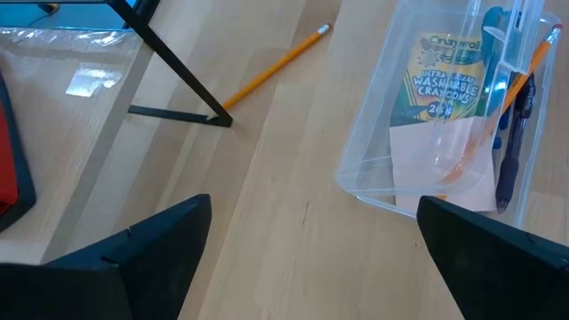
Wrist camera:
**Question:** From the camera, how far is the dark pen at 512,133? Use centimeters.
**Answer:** 24.6 centimeters

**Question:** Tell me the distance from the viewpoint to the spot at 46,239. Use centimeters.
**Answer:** 17.0 centimeters

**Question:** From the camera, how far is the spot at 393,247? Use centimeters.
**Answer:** 25.5 centimeters

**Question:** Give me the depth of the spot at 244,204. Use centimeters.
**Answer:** 30.3 centimeters

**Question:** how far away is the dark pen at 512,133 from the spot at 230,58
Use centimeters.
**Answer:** 31.8 centimeters

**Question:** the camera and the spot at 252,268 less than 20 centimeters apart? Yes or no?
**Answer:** no

